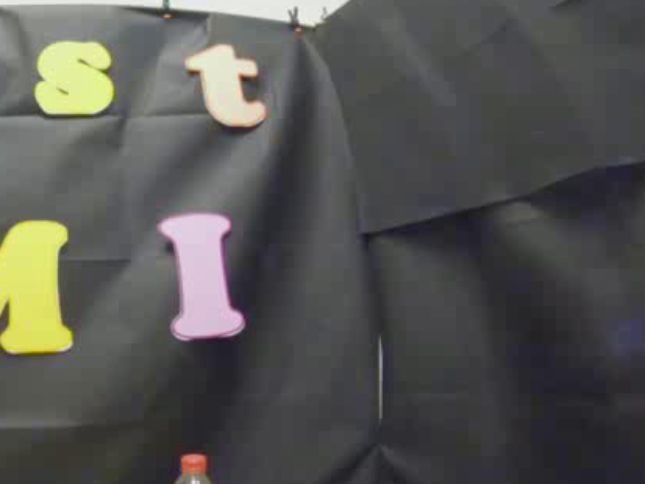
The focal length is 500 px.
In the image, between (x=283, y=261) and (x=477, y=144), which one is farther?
(x=283, y=261)

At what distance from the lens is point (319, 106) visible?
1.354m

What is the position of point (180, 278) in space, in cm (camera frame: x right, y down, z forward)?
(-30.8, 9.1, 105.8)

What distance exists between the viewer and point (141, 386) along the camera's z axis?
3.112ft

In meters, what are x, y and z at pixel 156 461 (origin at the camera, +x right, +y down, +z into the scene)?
(-0.317, 0.533, 0.930)

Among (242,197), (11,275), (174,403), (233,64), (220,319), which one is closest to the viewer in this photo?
(11,275)

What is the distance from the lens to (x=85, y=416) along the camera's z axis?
87.0 centimetres

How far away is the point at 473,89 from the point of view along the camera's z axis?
102.2 cm

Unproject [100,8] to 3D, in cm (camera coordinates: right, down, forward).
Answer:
(-52.6, -76.9, 117.1)

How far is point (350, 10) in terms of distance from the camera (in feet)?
4.297

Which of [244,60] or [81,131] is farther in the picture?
[244,60]

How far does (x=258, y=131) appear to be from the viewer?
1272 mm

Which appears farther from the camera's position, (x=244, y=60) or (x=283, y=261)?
(x=244, y=60)

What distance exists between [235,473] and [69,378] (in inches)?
17.93

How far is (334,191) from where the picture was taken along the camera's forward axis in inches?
50.23

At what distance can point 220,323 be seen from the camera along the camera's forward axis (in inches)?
42.32

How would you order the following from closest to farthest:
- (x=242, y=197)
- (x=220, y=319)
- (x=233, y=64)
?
(x=220, y=319)
(x=242, y=197)
(x=233, y=64)

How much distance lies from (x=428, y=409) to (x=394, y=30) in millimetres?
1015

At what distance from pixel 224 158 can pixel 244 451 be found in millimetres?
791

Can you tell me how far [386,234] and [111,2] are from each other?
1.028m

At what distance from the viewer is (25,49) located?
1.014 metres

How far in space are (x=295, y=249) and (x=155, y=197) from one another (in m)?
0.353

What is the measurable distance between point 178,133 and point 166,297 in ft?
1.507
